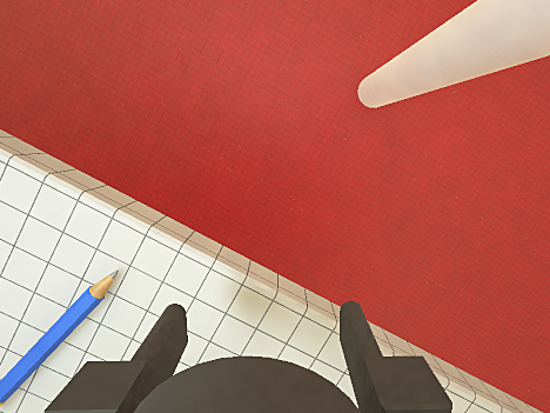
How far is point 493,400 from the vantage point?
0.735ft

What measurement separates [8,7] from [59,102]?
0.880 ft

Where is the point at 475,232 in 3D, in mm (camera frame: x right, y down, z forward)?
(613, 79, 1008)

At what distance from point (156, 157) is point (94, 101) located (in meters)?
0.225

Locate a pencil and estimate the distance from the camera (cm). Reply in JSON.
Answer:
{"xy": [45, 346], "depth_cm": 20.3}

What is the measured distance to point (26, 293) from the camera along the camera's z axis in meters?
0.208

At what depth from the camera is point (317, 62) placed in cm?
91.5

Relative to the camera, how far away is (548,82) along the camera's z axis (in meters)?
0.914

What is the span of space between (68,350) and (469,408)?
0.257 meters

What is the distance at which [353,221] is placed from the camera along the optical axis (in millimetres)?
1007

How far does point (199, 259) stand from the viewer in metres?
0.202

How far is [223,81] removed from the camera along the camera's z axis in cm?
93.1

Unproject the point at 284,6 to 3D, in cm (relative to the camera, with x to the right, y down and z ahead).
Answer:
(2.8, -54.2, 88.7)

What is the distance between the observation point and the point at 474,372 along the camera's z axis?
110.5cm
